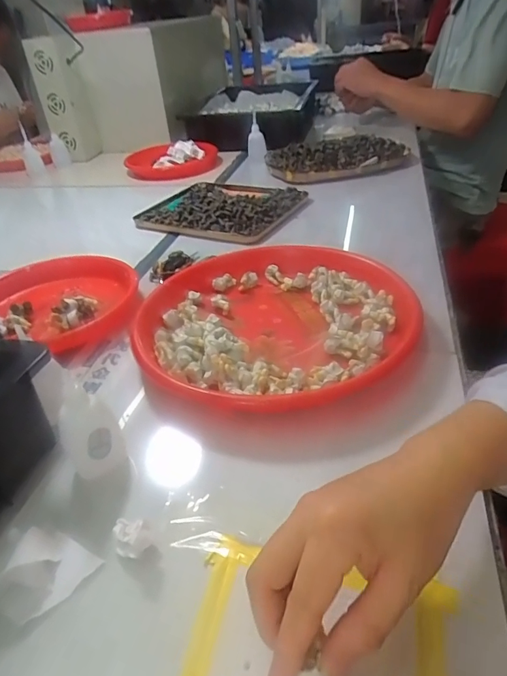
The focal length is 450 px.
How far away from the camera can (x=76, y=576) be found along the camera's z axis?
0.964 ft

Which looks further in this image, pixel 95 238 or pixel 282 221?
pixel 95 238

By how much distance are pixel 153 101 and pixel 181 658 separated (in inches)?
47.43

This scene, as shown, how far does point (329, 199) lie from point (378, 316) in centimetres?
42.6

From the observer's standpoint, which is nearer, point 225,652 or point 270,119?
point 225,652

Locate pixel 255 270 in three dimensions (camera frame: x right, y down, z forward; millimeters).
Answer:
(3, -90, 602)

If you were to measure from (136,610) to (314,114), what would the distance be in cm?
147.5

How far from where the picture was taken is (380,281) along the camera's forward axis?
521 mm

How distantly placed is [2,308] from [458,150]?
1.061m

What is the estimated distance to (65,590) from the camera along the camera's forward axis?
0.942 ft

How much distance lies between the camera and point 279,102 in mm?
1398

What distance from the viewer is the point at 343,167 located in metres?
0.912

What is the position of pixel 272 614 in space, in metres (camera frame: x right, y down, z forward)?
(0.009, 0.130, 0.213)

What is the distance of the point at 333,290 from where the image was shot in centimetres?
54.8

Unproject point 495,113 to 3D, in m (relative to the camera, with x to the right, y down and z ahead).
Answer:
(0.537, -0.498, 1.008)

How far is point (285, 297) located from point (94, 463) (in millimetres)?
298

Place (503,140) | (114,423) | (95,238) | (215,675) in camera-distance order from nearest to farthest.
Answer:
(215,675) → (114,423) → (503,140) → (95,238)

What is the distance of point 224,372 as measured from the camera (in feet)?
1.370

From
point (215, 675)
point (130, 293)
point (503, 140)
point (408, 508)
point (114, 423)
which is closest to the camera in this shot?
point (408, 508)

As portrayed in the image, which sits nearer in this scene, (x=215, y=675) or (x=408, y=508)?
(x=408, y=508)

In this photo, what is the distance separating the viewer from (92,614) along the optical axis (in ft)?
0.900

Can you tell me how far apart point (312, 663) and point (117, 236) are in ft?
3.825

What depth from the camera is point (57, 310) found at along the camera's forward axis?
549 millimetres
